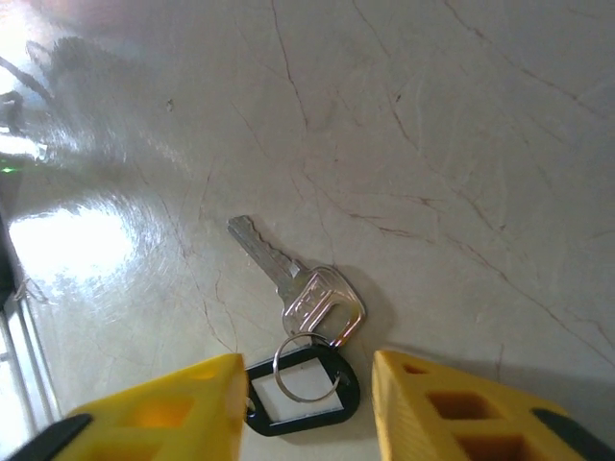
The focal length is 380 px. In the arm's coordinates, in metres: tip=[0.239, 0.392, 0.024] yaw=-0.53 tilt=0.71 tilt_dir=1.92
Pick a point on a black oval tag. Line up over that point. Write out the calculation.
Black oval tag: at (303, 396)
Spot straight below the gripper: (328, 362)
Gap right in the image ≈ -0.011 m
Gap up in the image ≈ -0.013 m
Image right, in the arm's axes = (cos(yaw), sin(yaw)) = (cos(-0.53), sin(-0.53)) = (0.863, -0.506)
Image up, in the arm's axes = (-sin(yaw), cos(yaw)) = (0.506, 0.863)
Move = gap right × image right + gap up × image up = -0.011 × (0.863, -0.506) + (-0.013) × (0.506, 0.863) = (-0.016, -0.006) m
New position = tip + move = (0.239, 0.392) + (-0.016, -0.006) = (0.223, 0.386) m
Distance to move = √((-0.016)² + (-0.006)²) = 0.017 m
Lined up before moving (within 0.02 m)? 0.017 < 0.02, so yes
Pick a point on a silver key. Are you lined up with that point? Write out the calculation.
Silver key: at (289, 279)
Spot straight below the gripper: (328, 362)
Gap right in the image ≈ -0.014 m
Gap up in the image ≈ 0.022 m
Image right, in the arm's axes = (cos(yaw), sin(yaw)) = (cos(-0.53), sin(-0.53)) = (0.863, -0.506)
Image up, in the arm's axes = (-sin(yaw), cos(yaw)) = (0.506, 0.863)
Move = gap right × image right + gap up × image up = -0.014 × (0.863, -0.506) + 0.022 × (0.506, 0.863) = (-0.001, 0.026) m
New position = tip + move = (0.239, 0.392) + (-0.001, 0.026) = (0.238, 0.418) m
Distance to move = √((-0.001)² + 0.026²) = 0.026 m
Lined up (within 0.02 m)? 0.026 ≥ 0.02, so no
